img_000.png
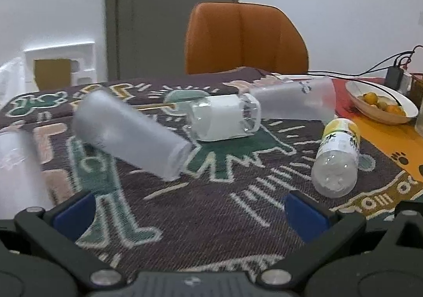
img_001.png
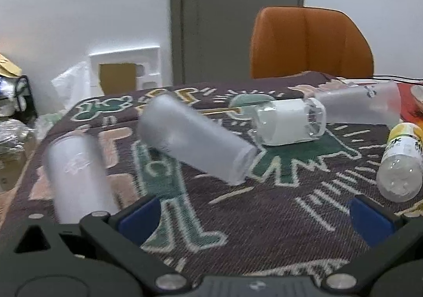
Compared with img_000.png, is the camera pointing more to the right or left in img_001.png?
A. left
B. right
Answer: A
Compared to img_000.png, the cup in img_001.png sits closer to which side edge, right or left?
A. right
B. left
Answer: A
